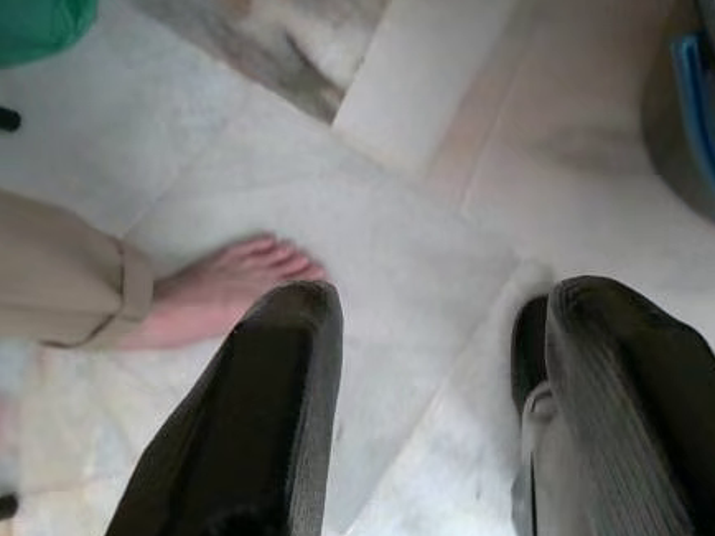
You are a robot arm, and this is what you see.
Is the point at 656,426 or is the point at 40,304 the farther one from the camera? Answer in a sentence. The point at 40,304 is the farther one.
Which is the more distant of the point at 37,378 and the point at 496,475? Answer in a sentence. The more distant is the point at 37,378.
When you look at this picture and think about how far things are from the camera, which would you say is nearer, the point at 127,343 or the point at 144,22? Answer in a sentence. The point at 127,343 sits closer.
So how far away from us is the point at 509,175 in this picture? Tell me briefly. Somewhere near 62.7 cm.
Using depth, how far is the point at 127,343 from the point at 496,475? Answer in a sentence. It's about 35.6 cm.
how far is it the point at 509,175 to the point at 40,304
Tell me briefly. 41.2 cm
